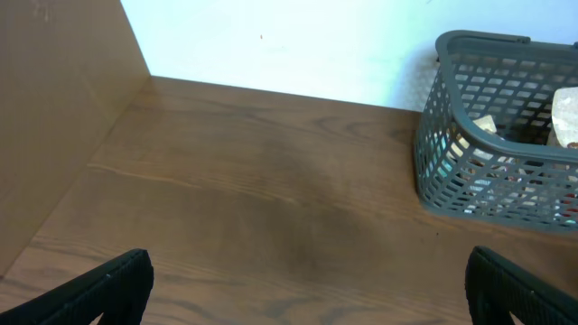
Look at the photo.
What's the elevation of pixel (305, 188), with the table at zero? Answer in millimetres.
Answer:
0 mm
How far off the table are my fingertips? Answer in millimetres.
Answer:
469 mm
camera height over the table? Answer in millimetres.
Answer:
565 mm
